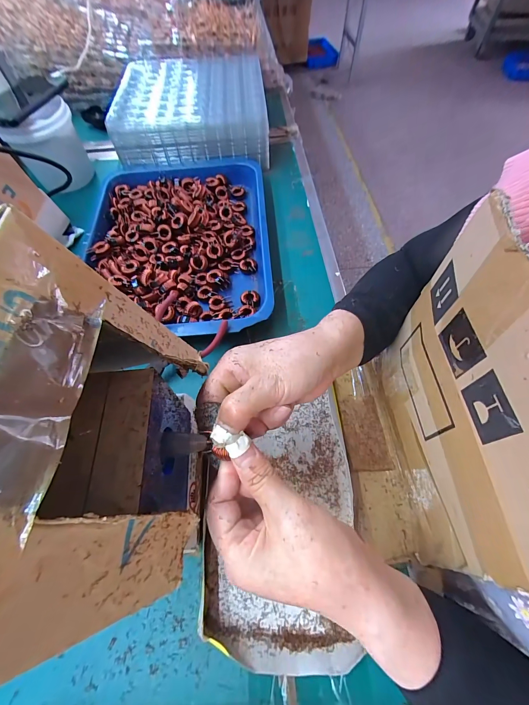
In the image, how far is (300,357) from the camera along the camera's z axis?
0.217m

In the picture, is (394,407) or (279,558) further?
(394,407)

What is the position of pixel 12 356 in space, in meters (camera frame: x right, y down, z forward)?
(-0.100, 0.002, 0.116)

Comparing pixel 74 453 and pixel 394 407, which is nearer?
pixel 74 453

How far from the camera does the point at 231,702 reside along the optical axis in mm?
241

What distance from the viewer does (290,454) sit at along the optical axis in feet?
1.068

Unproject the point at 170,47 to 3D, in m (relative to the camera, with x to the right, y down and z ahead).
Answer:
(-0.214, -0.697, 0.665)

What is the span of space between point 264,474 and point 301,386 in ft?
0.216

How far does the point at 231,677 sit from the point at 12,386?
1.006 ft

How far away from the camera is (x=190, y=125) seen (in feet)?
1.669

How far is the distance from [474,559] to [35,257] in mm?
324

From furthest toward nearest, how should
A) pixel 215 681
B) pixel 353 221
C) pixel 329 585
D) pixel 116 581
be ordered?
pixel 353 221
pixel 215 681
pixel 329 585
pixel 116 581

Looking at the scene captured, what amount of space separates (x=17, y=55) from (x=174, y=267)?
0.721 metres

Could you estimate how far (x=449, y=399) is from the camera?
0.218 m

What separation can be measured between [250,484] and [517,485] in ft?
0.504

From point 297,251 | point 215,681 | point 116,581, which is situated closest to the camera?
point 116,581

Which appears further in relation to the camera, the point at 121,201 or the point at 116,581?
the point at 121,201

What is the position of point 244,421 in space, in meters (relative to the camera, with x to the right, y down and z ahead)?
(-0.014, 0.048, 0.200)

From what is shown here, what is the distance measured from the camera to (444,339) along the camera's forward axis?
218 mm

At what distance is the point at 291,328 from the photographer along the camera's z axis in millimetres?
413

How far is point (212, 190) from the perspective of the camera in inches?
21.17

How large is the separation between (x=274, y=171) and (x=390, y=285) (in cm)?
43.2

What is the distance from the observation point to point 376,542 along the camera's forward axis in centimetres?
28.5
